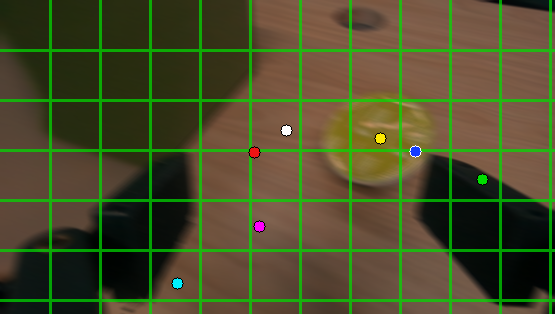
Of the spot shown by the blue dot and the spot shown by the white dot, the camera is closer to the spot shown by the blue dot.
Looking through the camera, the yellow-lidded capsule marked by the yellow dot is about 15.9 centimeters away.
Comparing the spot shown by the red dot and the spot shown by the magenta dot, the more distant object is the spot shown by the red dot.
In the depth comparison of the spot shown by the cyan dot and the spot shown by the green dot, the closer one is the spot shown by the green dot.
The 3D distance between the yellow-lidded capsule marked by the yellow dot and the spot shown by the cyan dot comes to 12.9 centimeters.
